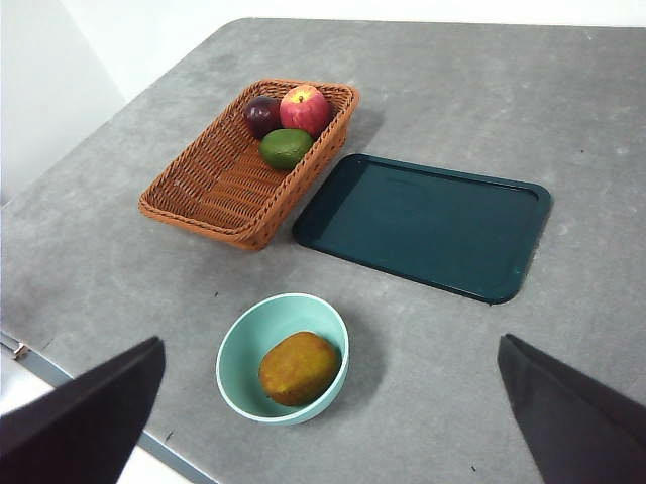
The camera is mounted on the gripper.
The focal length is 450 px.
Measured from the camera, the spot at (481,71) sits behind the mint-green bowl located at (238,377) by 27.2 cm.
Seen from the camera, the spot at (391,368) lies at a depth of 42.4 cm.
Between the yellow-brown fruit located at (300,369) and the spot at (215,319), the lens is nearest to the yellow-brown fruit located at (300,369).
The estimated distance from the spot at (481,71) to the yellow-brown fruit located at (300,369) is 52.9 cm.
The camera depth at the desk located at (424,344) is 43.0 cm.
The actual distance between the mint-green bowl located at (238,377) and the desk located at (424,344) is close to 17.4 cm.
